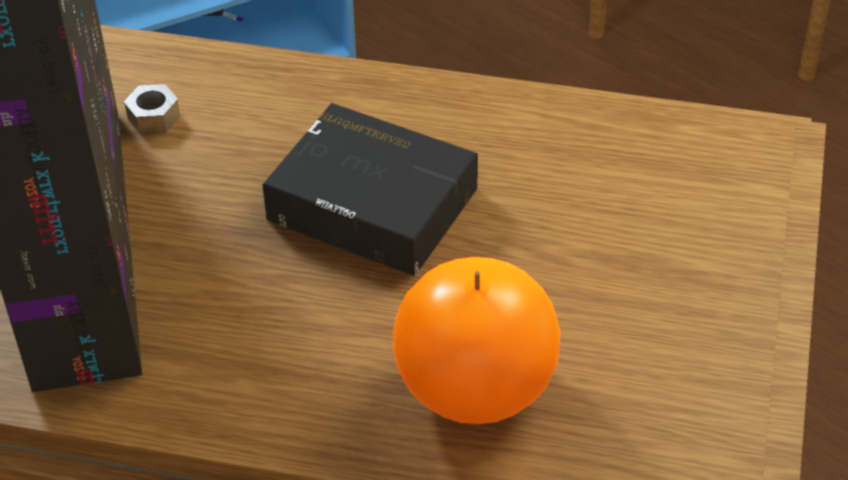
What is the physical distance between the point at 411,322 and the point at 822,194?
2024 millimetres

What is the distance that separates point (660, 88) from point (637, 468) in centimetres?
213.9

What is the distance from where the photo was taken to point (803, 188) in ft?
2.83

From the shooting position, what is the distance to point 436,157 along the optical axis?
84.5cm

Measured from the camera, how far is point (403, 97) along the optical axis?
36.24 inches

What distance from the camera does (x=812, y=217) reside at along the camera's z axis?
84.9 centimetres

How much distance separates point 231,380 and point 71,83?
192 millimetres

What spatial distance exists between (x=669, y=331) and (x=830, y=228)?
6.120 ft

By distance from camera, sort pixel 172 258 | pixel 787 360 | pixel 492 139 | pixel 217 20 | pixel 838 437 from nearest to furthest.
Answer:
pixel 787 360, pixel 172 258, pixel 492 139, pixel 838 437, pixel 217 20

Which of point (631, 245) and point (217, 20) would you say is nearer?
point (631, 245)

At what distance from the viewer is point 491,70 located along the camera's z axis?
286.5 cm

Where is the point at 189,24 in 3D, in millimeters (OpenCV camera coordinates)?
(-354, -325, 2443)

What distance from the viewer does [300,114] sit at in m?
0.91

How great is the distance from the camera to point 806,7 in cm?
297.4

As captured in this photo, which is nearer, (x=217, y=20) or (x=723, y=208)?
(x=723, y=208)

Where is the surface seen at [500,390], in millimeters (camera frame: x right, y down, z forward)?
(34, 67, 718)

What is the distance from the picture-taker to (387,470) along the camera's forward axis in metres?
0.74
